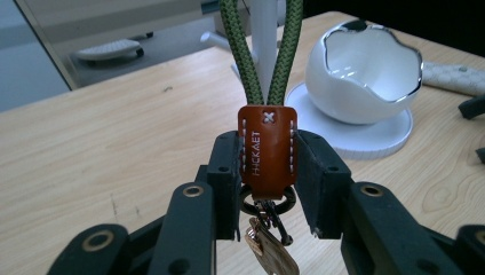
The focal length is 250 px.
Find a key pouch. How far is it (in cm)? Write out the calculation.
Pixel: (267, 127)
Edges: (267, 105), (267, 198)
Size in the image = 198 - 105 = 93 px
Physical size ≈ 3.5 cm
Depth = focal length · physical size / size in the image = 250 · 3.5 / 93 = 9.4 cm
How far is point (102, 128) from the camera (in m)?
0.355
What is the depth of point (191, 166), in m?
0.296
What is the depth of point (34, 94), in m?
1.177
